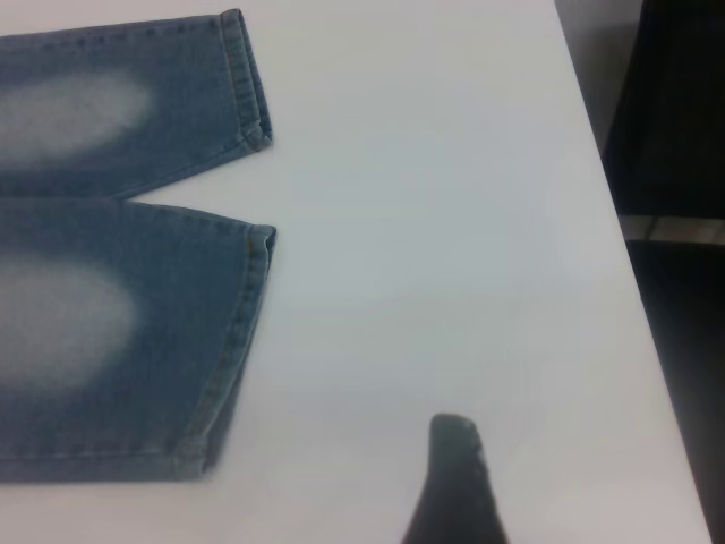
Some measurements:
Q1. pants visible? (yes/no)
A1. yes

Q2. Tell me how far into the scene the surface at column 255, row 527 sits, measured from the camera. Measure in centimetres.
A2. 38.8 centimetres

Q3. Range to the surface at column 42, row 213? Measure in centimetres.
A3. 50.8 centimetres

